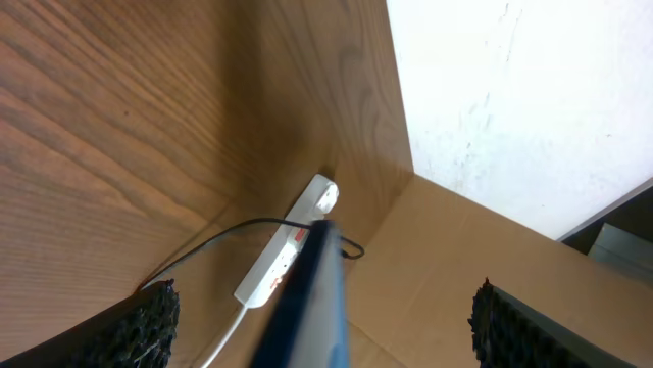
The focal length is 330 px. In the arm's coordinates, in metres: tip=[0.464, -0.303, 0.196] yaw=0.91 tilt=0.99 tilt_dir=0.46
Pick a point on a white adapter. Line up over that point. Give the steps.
White adapter: at (316, 202)
Going straight down, the gripper lands at: (26, 81)
Gap right in the image ≈ 0.192 m
Gap up in the image ≈ -0.261 m
Image right, in the arm's axes = (cos(yaw), sin(yaw)) = (cos(0.91), sin(0.91)) = (0.614, 0.790)
Image up, in the arm's axes = (-sin(yaw), cos(yaw)) = (-0.790, 0.614)
Move = gap right × image right + gap up × image up = 0.192 × (0.614, 0.790) + (-0.261) × (-0.790, 0.614) = (0.324, -0.009) m
Goal = tip + move = (0.464, -0.303) + (0.324, -0.009) = (0.788, -0.312) m
Length of the move = √(0.324² + (-0.009)²) = 0.324 m
Lined up before the move (within 0.02 m)? 0.324 ≥ 0.02, so no
